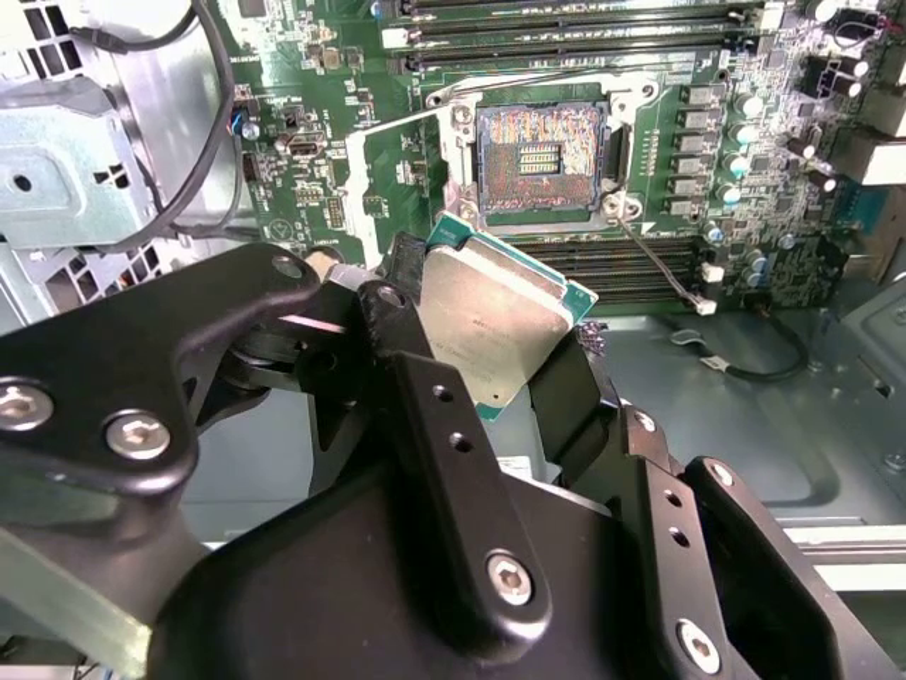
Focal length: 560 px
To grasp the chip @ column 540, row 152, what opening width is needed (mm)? 58 millimetres
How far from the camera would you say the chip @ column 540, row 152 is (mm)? 261 millimetres
